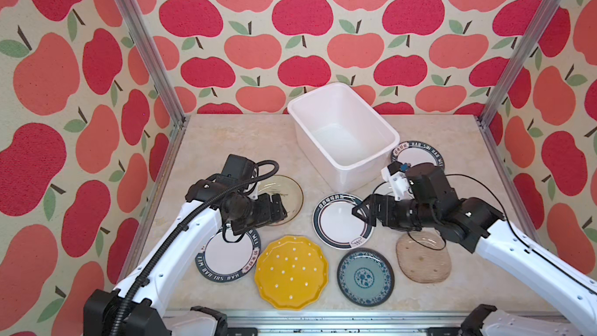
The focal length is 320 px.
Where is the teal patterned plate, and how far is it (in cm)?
(366, 277), 85.6 cm
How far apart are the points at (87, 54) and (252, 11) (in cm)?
44.5
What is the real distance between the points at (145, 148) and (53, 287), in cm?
46.9
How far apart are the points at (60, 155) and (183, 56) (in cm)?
50.6
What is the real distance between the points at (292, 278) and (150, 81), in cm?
79.2
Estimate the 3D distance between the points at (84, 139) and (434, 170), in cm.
77.7
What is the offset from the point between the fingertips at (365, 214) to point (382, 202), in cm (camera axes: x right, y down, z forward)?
2.2, -4.2, -8.3
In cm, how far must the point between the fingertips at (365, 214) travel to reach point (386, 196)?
11.4
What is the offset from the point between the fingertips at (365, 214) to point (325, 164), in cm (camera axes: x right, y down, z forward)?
-9.3, -11.2, 13.2
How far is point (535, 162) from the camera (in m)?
0.993
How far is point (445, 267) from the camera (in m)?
0.866
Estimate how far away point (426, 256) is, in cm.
89.0
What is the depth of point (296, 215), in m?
0.946
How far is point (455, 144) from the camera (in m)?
1.154
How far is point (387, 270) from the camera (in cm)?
86.0
